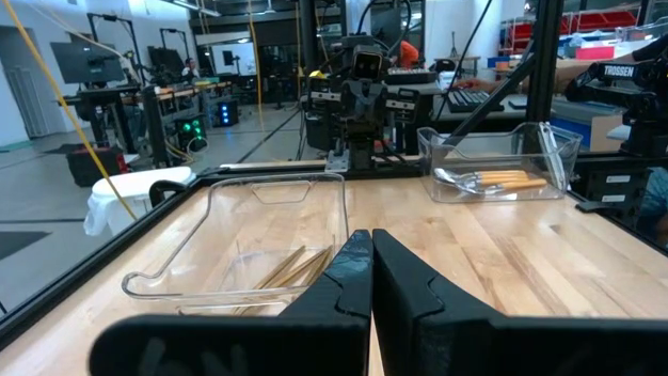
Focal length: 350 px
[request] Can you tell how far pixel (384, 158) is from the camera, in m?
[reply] Roughly 0.793 m.
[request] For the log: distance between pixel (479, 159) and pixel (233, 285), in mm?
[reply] Just about 491 mm.
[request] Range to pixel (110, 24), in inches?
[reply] Approximately 166.0 in.
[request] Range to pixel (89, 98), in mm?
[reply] The camera is 3761 mm from pixel (89, 98).
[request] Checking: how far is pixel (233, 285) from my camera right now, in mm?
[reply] Somewhere near 425 mm.
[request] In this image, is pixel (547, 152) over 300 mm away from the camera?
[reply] yes
